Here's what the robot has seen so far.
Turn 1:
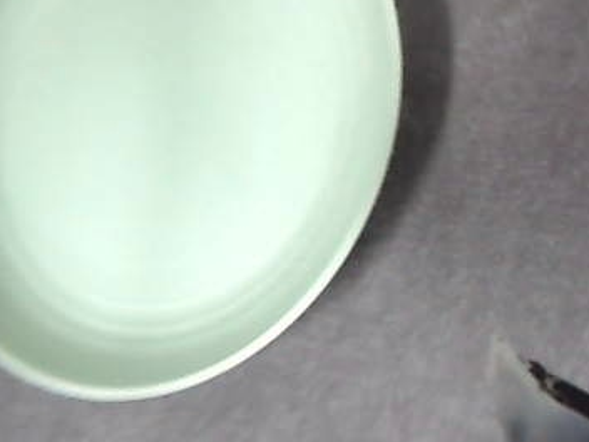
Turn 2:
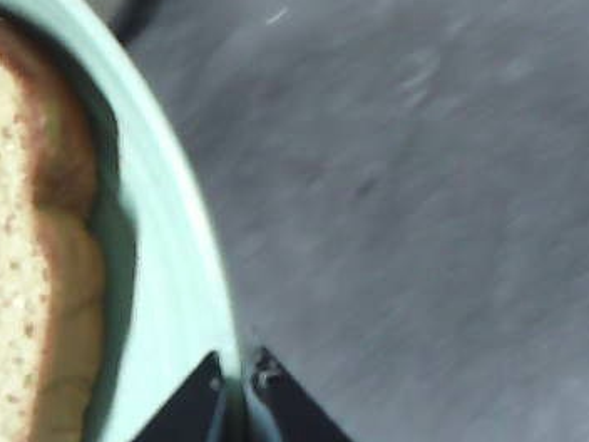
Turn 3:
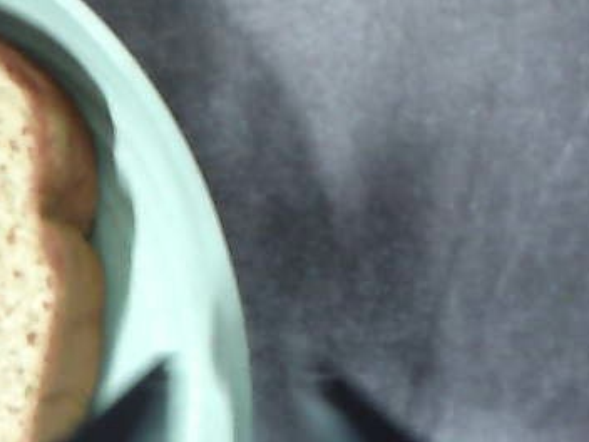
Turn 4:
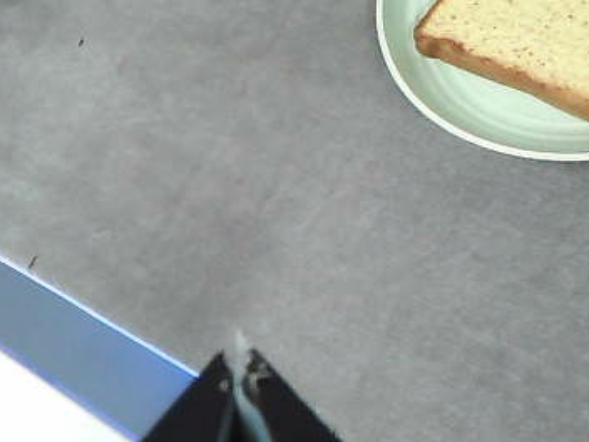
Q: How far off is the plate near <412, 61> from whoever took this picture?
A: approximately 15.9 inches
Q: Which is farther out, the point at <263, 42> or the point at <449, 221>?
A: the point at <263, 42>
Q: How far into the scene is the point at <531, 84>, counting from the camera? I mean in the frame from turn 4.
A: approximately 14.7 inches
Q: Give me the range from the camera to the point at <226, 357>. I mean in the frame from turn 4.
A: approximately 4.9 inches
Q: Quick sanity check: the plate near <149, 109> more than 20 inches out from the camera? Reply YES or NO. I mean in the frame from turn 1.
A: NO
